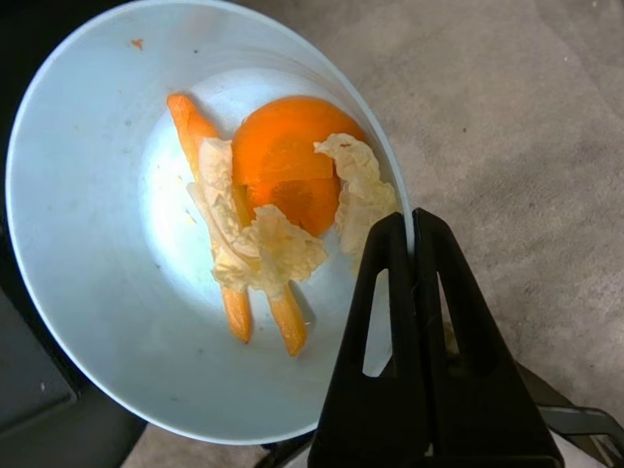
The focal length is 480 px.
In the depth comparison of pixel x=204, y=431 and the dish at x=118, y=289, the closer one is pixel x=204, y=431.
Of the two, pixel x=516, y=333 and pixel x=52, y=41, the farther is pixel x=516, y=333.
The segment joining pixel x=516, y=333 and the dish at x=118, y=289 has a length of 72.2 centimeters.
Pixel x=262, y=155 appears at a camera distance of 15.6 centimeters.
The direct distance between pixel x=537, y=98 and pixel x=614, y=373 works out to 47.5 centimeters.
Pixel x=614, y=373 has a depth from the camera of 73.6 centimeters.
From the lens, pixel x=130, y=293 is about 17.4 centimeters away.
